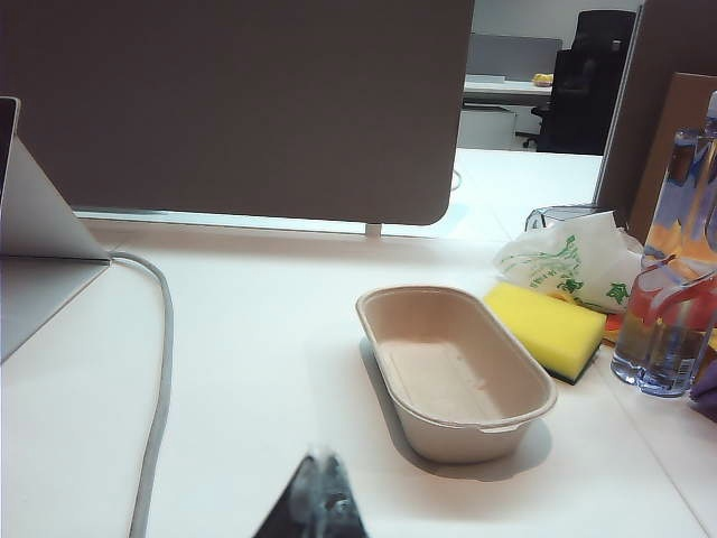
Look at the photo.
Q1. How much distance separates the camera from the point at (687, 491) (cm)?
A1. Around 32.1 centimetres.

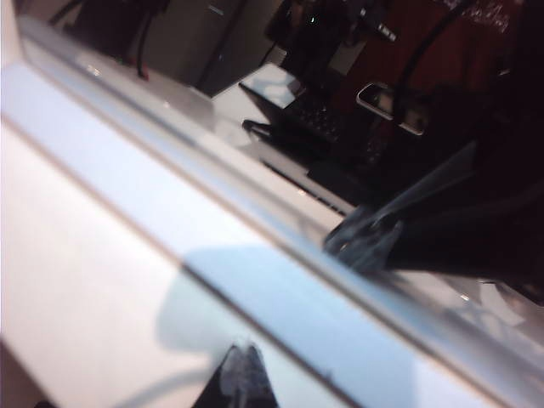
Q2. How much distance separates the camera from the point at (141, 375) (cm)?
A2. Around 10.2 centimetres.

